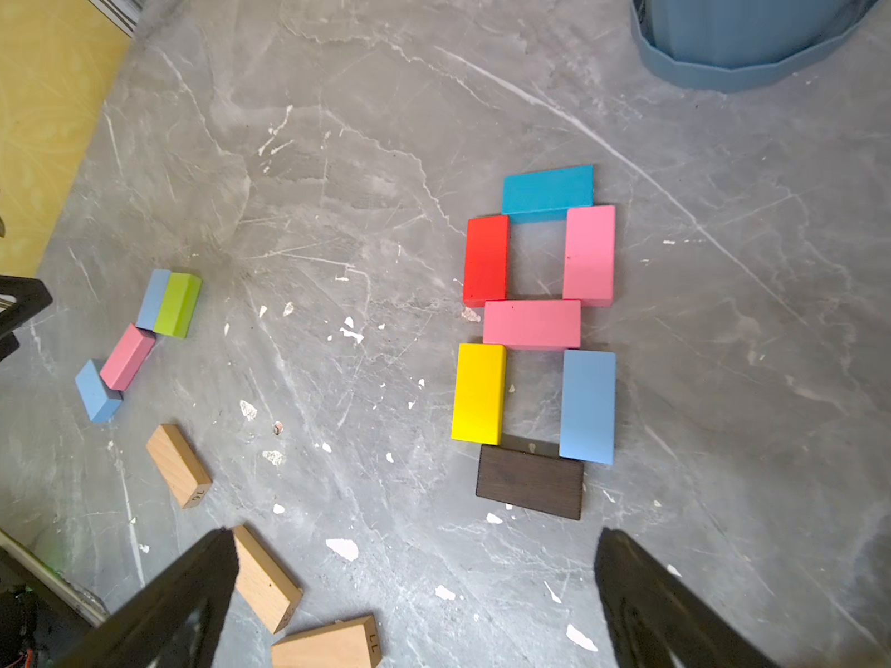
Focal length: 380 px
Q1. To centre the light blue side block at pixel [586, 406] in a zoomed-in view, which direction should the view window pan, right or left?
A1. Right.

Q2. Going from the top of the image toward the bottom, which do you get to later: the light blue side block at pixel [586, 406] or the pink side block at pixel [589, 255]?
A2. The light blue side block.

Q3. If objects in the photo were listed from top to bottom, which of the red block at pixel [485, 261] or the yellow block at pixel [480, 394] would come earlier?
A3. The red block.

